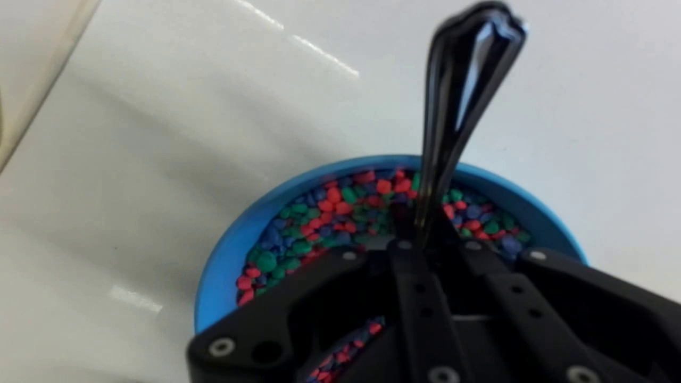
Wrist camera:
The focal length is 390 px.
In the depth comparison of the spot at (x=116, y=360) and the spot at (x=77, y=48), the closer one is the spot at (x=77, y=48).
Between the spot at (x=116, y=360) and the spot at (x=381, y=107), the distance is 0.247 metres.
The spot at (x=67, y=295) lies at roughly 0.250 metres from the camera.
The picture puts the spot at (x=64, y=98) at a depth of 0.204 metres.
The spot at (x=256, y=169) lies at a distance from the spot at (x=64, y=98) of about 0.105 metres.
Judging by eye, the spot at (x=256, y=169) is 0.213 metres from the camera.
